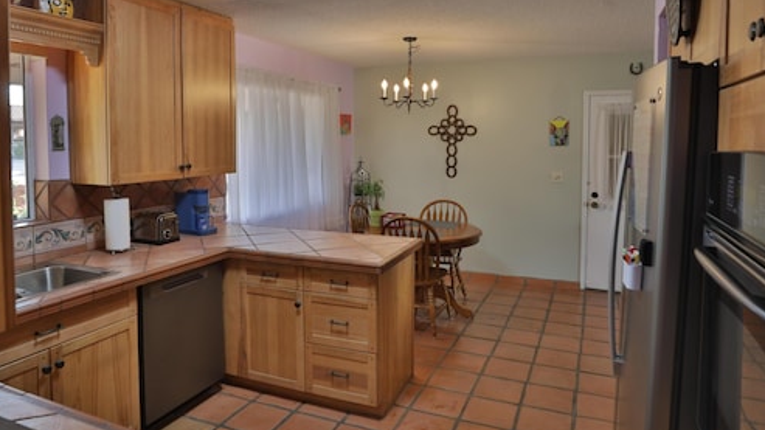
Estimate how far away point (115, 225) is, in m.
2.689
